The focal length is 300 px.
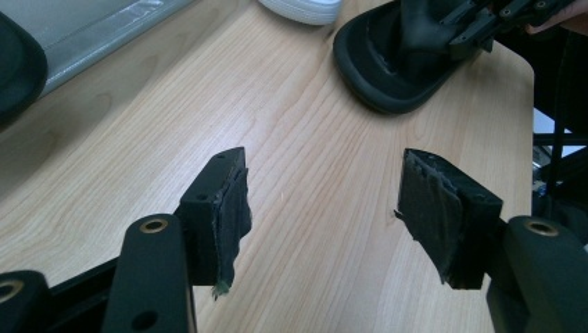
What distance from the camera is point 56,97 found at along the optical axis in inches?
7.85

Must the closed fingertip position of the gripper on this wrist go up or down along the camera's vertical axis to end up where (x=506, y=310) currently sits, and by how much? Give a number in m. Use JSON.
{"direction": "down", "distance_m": 0.029}

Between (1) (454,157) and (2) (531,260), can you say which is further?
(1) (454,157)

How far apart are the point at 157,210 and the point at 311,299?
110mm

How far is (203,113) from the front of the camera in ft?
0.743

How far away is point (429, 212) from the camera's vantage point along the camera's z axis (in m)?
0.087

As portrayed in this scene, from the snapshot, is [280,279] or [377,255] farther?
[377,255]

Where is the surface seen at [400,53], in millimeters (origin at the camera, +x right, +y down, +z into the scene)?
(101, -108, 285)

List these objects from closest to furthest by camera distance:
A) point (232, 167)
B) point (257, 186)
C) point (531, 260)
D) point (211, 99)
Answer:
point (531, 260) < point (232, 167) < point (257, 186) < point (211, 99)

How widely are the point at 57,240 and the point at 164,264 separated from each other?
0.148m

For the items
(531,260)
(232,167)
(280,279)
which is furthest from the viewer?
(280,279)

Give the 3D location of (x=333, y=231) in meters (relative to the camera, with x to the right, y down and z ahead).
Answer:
(0.028, 0.045, 0.212)

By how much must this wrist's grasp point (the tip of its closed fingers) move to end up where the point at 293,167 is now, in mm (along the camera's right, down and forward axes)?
(-10, -2, 116)

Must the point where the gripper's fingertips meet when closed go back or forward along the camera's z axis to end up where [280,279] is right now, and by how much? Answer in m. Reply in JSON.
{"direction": "forward", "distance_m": 0.075}

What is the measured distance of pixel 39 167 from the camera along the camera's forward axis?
177mm

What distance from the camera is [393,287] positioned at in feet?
0.673

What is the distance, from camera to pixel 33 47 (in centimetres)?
17.6

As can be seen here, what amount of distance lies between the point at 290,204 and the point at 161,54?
6.25 inches

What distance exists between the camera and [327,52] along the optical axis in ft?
0.988

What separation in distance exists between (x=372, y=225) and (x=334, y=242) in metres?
0.034

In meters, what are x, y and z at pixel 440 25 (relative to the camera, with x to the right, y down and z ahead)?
(0.133, -0.129, 0.273)

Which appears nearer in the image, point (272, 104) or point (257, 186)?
point (257, 186)

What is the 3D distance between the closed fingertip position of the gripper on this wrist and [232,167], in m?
0.035

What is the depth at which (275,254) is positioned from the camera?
0.633 ft

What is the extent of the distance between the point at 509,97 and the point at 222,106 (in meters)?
0.341

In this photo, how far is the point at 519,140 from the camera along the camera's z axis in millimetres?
325
